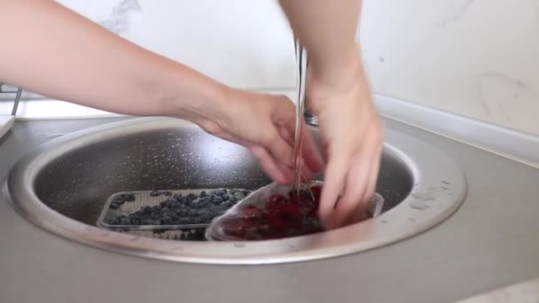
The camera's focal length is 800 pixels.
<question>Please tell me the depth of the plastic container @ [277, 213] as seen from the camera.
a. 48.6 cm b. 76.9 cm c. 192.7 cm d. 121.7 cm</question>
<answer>b.</answer>
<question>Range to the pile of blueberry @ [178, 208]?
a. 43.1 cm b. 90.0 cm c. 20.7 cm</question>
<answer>b.</answer>
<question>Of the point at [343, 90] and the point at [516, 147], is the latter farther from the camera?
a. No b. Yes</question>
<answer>b.</answer>
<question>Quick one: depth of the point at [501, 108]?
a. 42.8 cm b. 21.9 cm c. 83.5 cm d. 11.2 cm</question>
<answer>c.</answer>
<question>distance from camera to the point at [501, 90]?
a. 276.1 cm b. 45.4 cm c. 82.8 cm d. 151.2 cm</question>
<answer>c.</answer>
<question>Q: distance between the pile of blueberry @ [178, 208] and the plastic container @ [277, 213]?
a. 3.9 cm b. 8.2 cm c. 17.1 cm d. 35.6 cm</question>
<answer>c.</answer>
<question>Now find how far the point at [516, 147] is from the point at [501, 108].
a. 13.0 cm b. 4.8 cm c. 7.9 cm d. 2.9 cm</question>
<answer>b.</answer>
